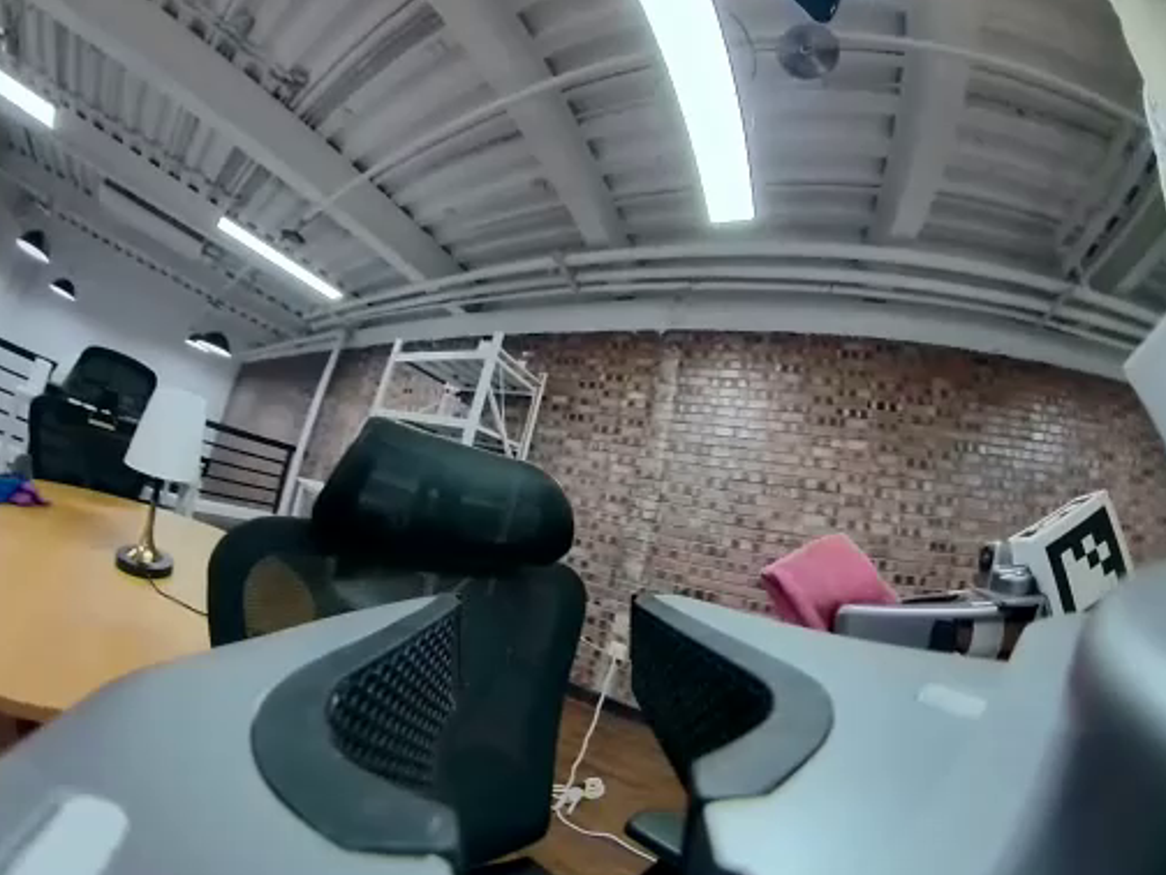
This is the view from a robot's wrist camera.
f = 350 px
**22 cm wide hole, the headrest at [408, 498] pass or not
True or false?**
True.

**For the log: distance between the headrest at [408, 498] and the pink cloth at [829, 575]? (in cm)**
40.1 cm.

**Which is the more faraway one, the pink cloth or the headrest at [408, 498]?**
The headrest.

